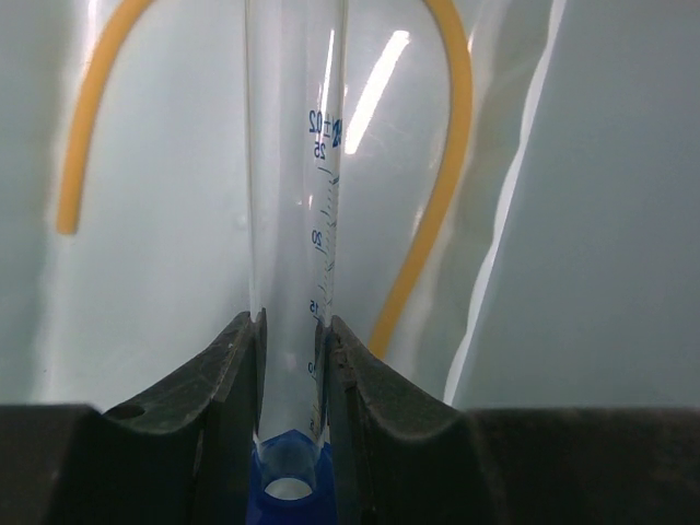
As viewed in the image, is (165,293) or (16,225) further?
(165,293)

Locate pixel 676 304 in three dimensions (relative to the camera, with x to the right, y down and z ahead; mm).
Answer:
(131, 17, 205)

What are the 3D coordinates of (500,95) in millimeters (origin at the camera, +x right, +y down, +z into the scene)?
(57, -64, 187)

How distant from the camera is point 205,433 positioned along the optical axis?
2.55 inches

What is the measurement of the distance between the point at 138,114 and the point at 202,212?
0.158 feet

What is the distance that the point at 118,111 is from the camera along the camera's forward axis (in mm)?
186

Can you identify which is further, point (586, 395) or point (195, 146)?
point (586, 395)

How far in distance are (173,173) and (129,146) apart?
0.022m

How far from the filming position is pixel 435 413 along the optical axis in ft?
0.248

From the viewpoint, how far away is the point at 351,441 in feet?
0.257

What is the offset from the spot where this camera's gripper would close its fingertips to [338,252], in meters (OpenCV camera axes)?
(0.014, -0.023, 0.049)

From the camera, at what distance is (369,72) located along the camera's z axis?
7.31 inches

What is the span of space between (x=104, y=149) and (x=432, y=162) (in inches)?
5.32

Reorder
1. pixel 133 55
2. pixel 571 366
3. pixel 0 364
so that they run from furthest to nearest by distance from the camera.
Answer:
pixel 571 366
pixel 133 55
pixel 0 364

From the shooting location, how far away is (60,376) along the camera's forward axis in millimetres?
188

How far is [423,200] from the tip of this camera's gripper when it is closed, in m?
0.079

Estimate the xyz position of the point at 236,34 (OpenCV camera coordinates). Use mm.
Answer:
(-45, -90, 183)

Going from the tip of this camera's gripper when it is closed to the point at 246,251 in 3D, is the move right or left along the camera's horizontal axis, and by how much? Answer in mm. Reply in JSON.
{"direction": "left", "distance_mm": 25}

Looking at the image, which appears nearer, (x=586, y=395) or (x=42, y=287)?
(x=42, y=287)

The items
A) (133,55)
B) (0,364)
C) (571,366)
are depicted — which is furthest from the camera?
(571,366)

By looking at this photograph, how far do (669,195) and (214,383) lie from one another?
7.56 inches

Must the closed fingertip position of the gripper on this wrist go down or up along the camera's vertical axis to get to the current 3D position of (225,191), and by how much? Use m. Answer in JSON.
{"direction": "up", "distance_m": 0.049}

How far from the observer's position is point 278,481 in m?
0.122

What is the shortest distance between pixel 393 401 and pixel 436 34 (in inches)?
6.02

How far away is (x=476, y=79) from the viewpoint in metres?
0.185

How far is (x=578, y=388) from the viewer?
0.689 feet

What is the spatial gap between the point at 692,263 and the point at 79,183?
0.825 feet
